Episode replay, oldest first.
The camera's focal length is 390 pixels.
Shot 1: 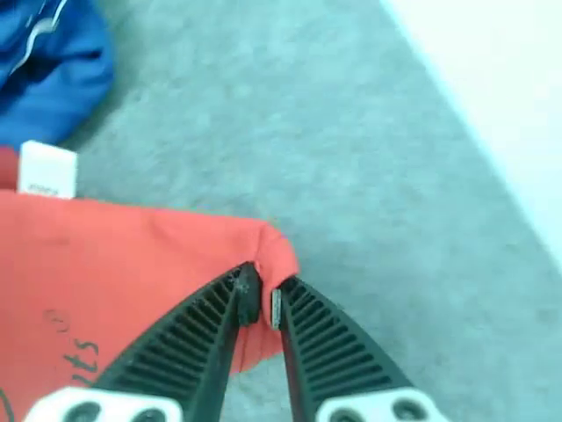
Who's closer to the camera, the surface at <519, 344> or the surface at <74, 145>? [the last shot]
The surface at <74, 145>
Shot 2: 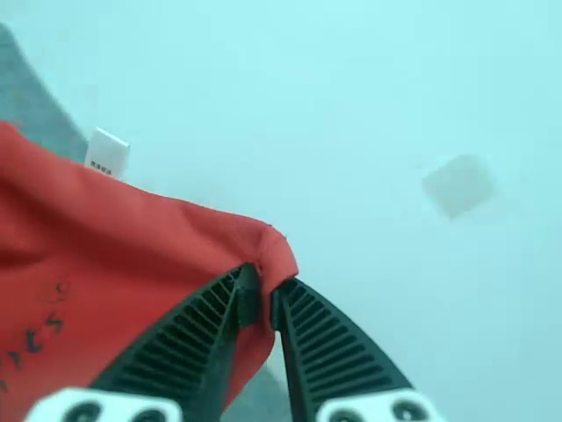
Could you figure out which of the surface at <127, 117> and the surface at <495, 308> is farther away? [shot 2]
The surface at <127, 117>
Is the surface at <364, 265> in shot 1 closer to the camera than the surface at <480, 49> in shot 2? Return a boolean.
True
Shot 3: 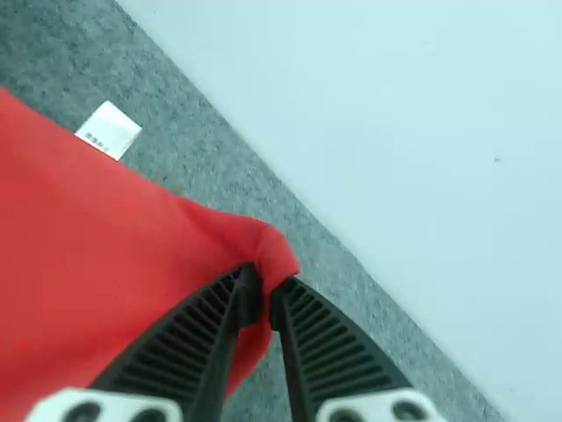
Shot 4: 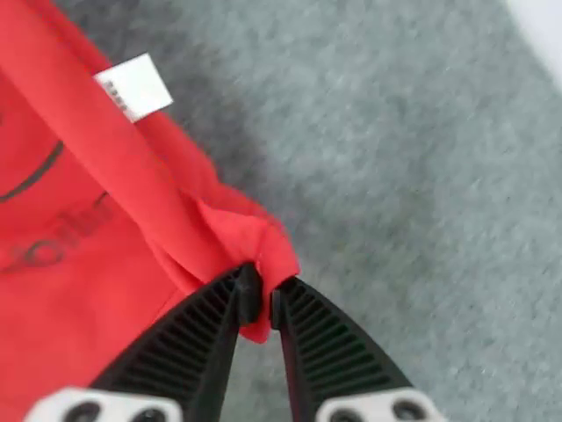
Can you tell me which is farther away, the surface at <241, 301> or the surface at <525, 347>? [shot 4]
The surface at <525, 347>
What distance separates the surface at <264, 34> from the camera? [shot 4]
Around 19.4cm
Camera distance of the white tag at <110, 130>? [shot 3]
Around 22.1cm
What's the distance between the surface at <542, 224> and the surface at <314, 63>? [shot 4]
Around 18.9cm
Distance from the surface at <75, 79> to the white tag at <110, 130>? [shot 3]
Around 3.3cm
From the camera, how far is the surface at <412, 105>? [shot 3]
Around 25.4cm
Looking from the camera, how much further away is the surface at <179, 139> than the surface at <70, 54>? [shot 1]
Around 4.4cm
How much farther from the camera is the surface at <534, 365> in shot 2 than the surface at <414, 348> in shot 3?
17.8cm
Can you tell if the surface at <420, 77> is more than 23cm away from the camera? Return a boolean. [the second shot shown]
True
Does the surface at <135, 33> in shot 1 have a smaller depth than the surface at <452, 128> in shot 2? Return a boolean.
True
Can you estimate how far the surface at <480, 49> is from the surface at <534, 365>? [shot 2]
Around 40.2cm
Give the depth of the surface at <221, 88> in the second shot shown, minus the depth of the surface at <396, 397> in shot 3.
47.5cm
